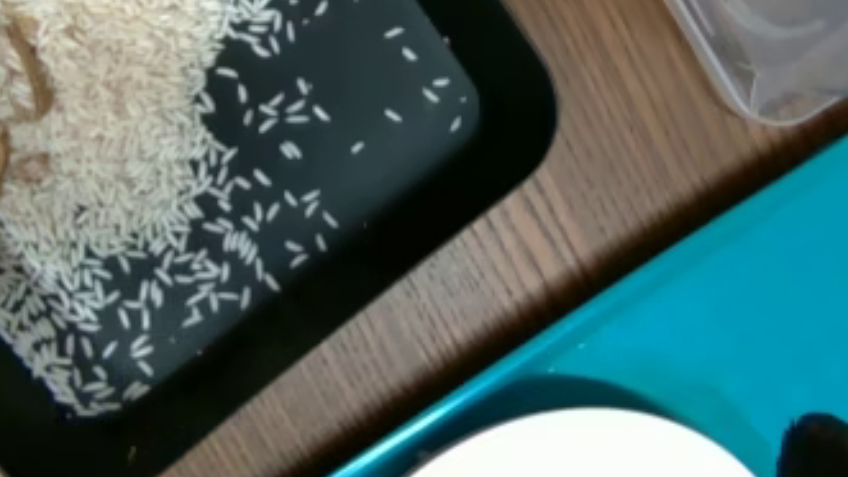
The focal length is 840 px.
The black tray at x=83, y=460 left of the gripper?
yes
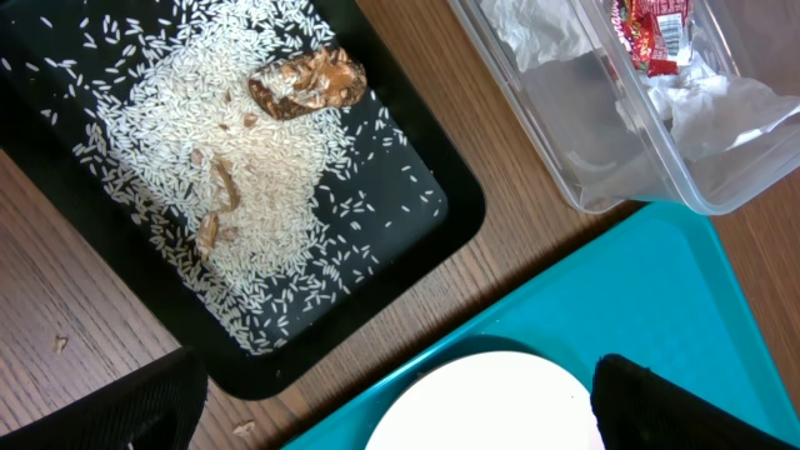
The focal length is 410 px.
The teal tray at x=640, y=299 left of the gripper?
no
